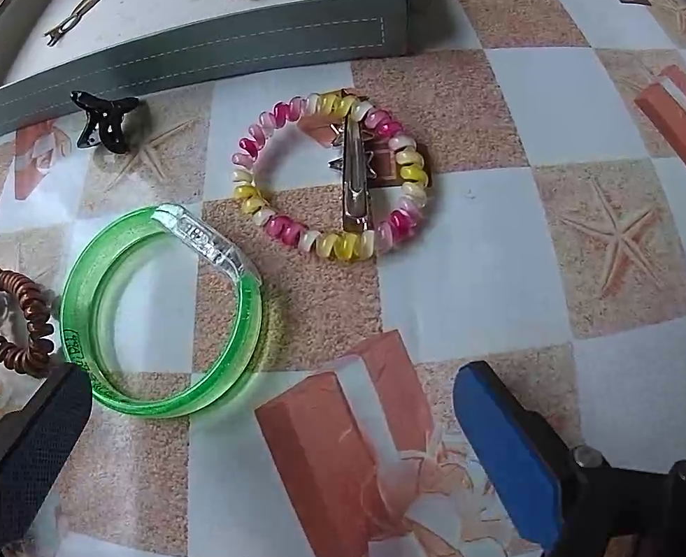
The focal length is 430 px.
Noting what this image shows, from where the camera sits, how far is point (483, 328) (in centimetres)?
13.3

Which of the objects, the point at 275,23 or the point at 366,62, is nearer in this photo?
the point at 275,23

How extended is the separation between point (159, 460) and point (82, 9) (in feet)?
0.987

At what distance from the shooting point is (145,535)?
0.118m

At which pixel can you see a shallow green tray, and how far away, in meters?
[212,47], 0.160 meters

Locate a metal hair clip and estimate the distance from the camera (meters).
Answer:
[73,15], 0.221 meters

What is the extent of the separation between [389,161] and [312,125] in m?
0.036

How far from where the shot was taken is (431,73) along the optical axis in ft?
0.557

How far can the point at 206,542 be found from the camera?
117 millimetres

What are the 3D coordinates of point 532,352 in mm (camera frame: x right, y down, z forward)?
(62, 24, 129)

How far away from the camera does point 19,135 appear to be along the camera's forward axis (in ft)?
0.627

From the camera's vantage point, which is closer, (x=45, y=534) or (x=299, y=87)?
(x=45, y=534)

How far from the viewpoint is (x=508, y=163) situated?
15.2cm

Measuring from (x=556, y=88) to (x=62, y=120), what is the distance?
0.253 metres

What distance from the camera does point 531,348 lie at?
0.129m

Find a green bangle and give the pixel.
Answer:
[163,320]

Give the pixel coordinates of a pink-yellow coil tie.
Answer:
(338, 175)

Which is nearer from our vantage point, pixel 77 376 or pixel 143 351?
pixel 77 376

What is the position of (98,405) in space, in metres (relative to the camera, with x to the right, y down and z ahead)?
(-0.087, 0.049, 0.135)

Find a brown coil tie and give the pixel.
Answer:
(7, 320)

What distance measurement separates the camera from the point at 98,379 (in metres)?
0.131

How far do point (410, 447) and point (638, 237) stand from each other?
11.3 cm
